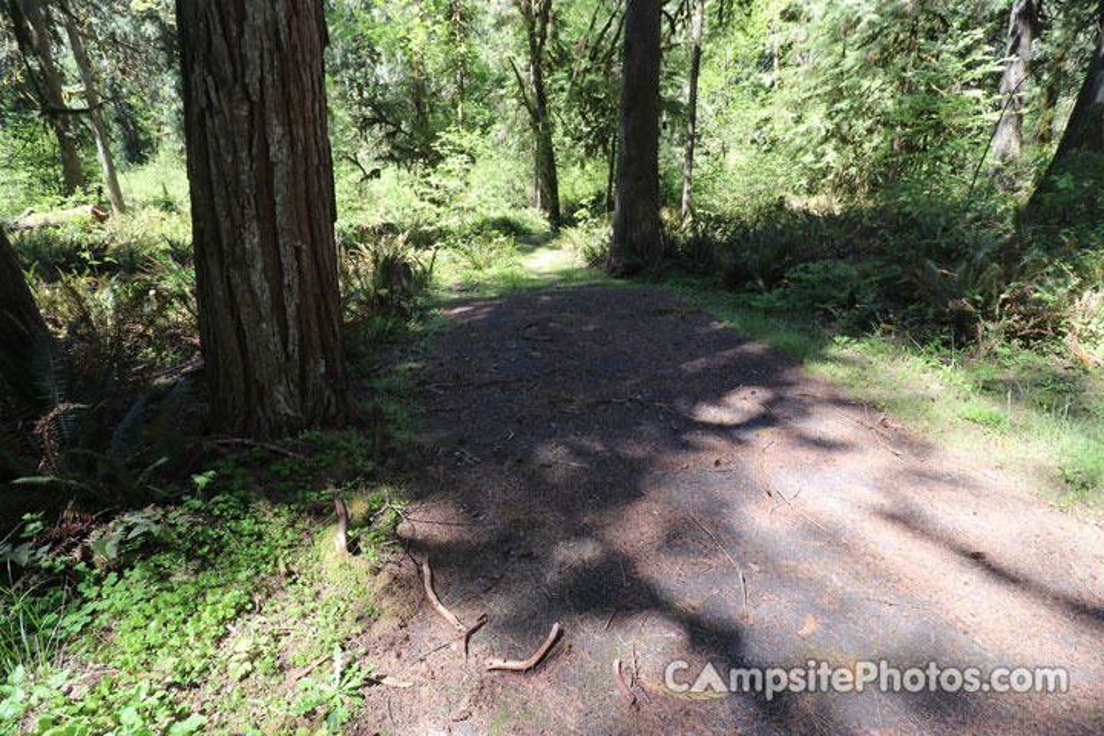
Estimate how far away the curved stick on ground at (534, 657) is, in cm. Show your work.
Edge pixels: (487, 671), (562, 628)
Physical span ≈ 31.0 cm
Apparent span = √((562 - 487)² + (671 - 628)²) = 86 px
Focal length ≈ 510 px
Depth = focal length × physical span / apparent span = 510 × 31.0 / 86 = 183.8 cm
